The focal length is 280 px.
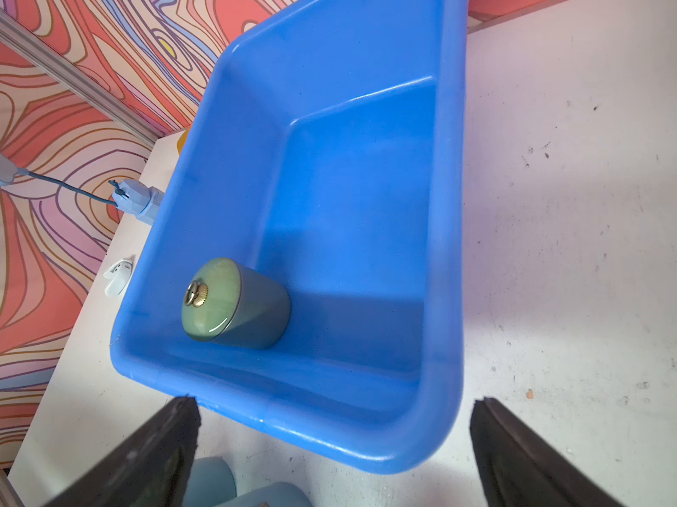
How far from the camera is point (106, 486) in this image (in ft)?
0.205

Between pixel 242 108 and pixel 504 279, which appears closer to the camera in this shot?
pixel 504 279

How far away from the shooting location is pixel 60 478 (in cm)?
44.1

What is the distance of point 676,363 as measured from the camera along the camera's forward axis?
0.590 ft

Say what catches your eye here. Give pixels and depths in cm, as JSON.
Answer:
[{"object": "blue basket", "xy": [438, 246], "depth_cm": 15.3}]

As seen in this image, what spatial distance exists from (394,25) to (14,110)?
2.415 ft

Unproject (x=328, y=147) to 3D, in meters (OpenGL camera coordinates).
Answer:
(-0.014, 0.142, -0.408)

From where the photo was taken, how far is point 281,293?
329 mm

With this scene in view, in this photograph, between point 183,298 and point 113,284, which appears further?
point 113,284

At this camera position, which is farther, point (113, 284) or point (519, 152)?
point (113, 284)

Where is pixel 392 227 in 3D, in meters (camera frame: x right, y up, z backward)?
(0.059, 0.026, -0.313)

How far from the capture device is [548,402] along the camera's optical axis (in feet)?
0.666

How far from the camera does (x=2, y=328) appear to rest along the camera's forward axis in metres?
0.554

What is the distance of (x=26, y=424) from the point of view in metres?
0.579

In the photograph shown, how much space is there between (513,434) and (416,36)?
37.0 cm

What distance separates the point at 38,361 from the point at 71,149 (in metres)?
0.427

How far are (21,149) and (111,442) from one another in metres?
0.562

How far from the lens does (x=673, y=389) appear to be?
0.581ft
